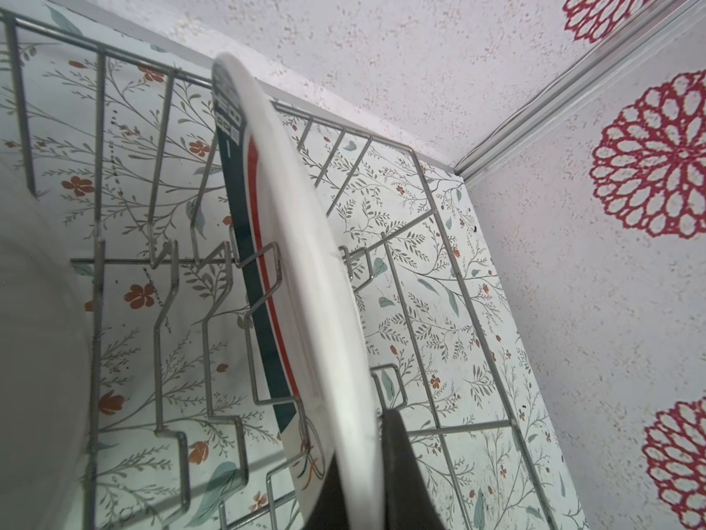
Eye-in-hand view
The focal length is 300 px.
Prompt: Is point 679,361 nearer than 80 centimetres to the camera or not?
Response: yes

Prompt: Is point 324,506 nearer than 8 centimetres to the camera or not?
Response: yes

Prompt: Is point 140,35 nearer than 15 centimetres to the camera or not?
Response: no

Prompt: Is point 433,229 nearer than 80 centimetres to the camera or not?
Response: yes

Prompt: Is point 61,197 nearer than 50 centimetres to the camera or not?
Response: yes

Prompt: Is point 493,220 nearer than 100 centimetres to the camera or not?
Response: yes

